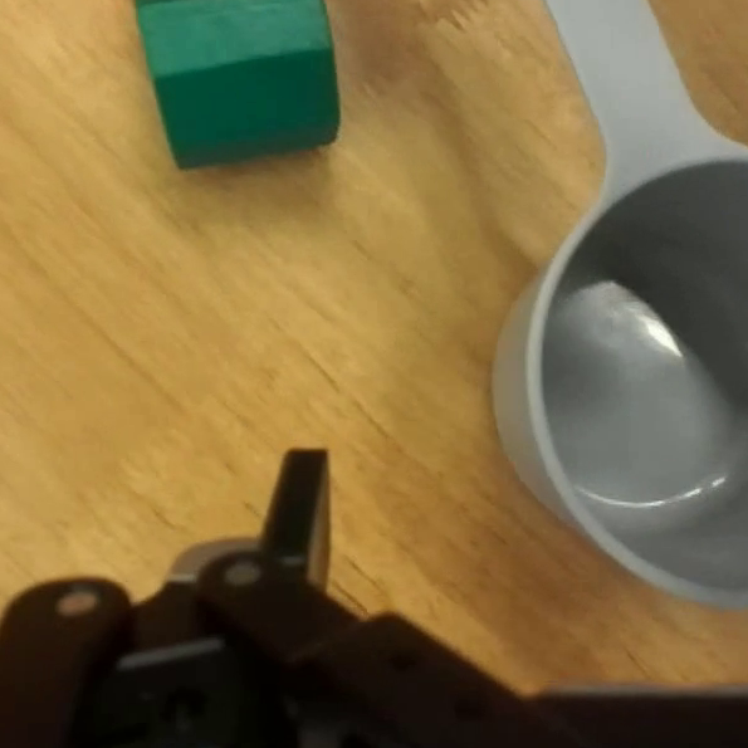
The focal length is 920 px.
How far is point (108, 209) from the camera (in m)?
0.217
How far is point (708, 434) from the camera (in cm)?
23.0
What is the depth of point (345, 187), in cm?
22.5
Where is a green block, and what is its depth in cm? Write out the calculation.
Pixel: (231, 20)
Endpoints: (152, 76), (332, 46)
Size in the image = √((332 - 152)² + (76 - 46)²) = 182 px
Actual size ≈ 3.6 cm
Depth = focal length · actual size / size in the image = 920 · 3.6 / 182 = 18.2 cm
